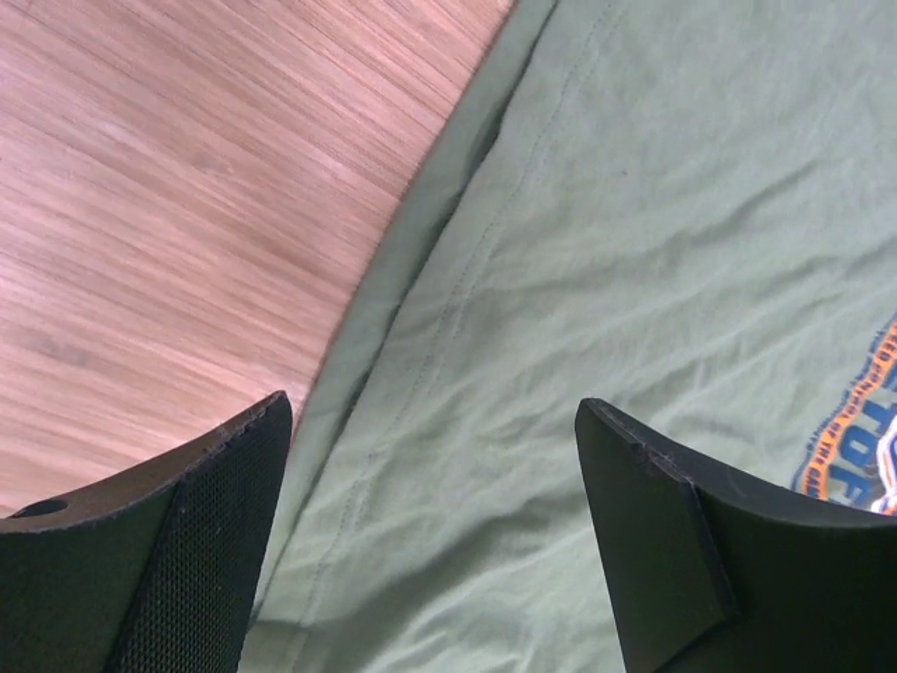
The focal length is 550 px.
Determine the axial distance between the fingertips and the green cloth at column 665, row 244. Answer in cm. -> 8.5 cm
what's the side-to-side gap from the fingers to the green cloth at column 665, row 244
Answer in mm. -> right by 89 mm
